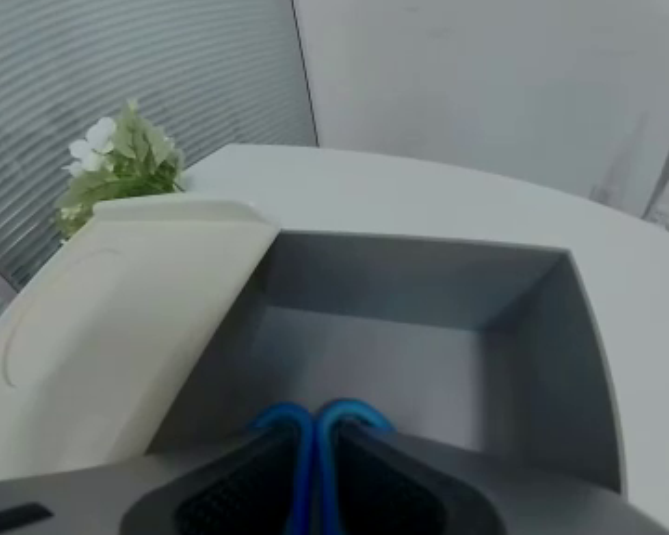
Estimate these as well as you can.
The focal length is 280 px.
pixel (x=235, y=130) depth: 79 centimeters
pixel (x=268, y=101) depth from viewpoint: 87 centimeters
distance pixel (x=385, y=454) to pixel (x=235, y=130): 92 centimeters
